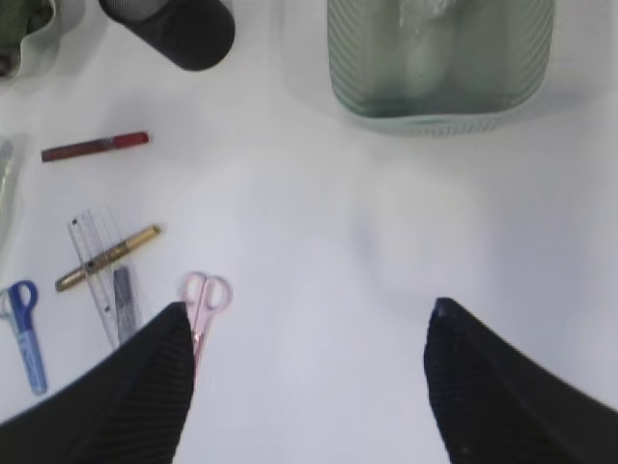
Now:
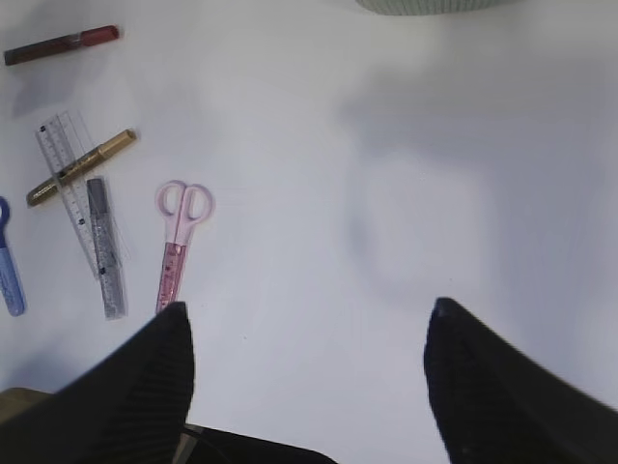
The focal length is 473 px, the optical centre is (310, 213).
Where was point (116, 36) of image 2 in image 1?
[146, 140]
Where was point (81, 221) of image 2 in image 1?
[107, 309]
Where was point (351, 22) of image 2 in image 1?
[356, 137]
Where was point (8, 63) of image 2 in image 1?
[44, 160]
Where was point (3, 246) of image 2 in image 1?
[29, 327]
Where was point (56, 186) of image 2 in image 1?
[84, 274]
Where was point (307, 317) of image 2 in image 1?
[318, 405]
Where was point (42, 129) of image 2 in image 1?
[74, 222]
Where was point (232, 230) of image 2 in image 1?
[247, 320]
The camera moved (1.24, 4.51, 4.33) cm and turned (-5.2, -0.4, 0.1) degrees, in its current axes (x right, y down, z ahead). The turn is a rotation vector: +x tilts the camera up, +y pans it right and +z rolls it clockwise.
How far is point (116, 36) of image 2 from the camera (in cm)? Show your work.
Same point in image 1: (146, 140)
Lens distortion: small
With the camera's turn undone = (146, 140) rotated by (5.2, 0.4, -0.1) degrees = (147, 96)
Parallax in y = 96 - 36 = 60 px
Pixels from centre = 96 - 213 = -117 px
Depth = (focal length * move down - pixels from centre * move ahead) / parallax = (473 * 4.51 - (-117) * 4.33) / 60 = (2133.23 - (-506.61)) / 60 = 2639.84 / 60 = 44.0 cm
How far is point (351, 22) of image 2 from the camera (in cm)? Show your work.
Same point in image 1: (356, 137)
Lens distortion: small
With the camera's turn undone = (356, 137) rotated by (5.2, 0.4, -0.1) degrees = (360, 92)
Parallax in y = 92 - 22 = 70 px
Pixels from centre = 92 - 213 = -121 px
Depth = (focal length * move down - pixels from centre * move ahead) / parallax = (473 * 4.51 - (-121) * 4.33) / 70 = (2133.23 - (-523.93)) / 70 = 2657.16 / 70 = 38.0 cm
